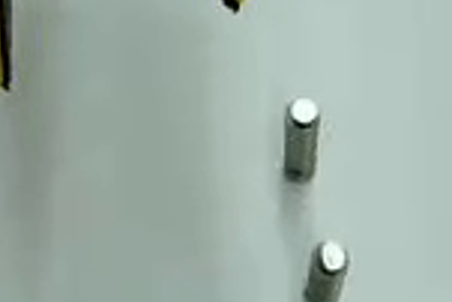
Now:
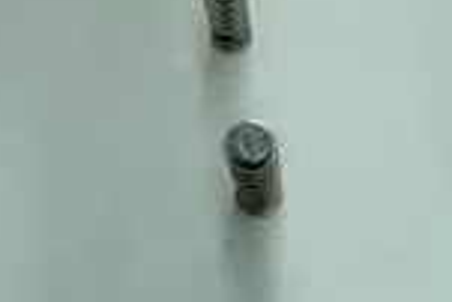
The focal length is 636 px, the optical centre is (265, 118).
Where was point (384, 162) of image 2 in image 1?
[415, 261]
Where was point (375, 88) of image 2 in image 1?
[408, 203]
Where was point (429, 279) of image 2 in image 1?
out of view
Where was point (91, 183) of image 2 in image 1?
[184, 274]
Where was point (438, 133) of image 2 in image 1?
out of view
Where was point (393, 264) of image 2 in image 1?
out of view
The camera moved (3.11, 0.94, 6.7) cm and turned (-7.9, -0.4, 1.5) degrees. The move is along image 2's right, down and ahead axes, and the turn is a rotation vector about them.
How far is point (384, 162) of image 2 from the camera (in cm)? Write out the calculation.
Same point in image 1: (415, 261)
Lens distortion: too large to triangulate
Depth: about 23.4 cm
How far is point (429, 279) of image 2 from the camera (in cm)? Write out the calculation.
Same point in image 1: out of view, so can't triangulate
Depth: about 21.7 cm
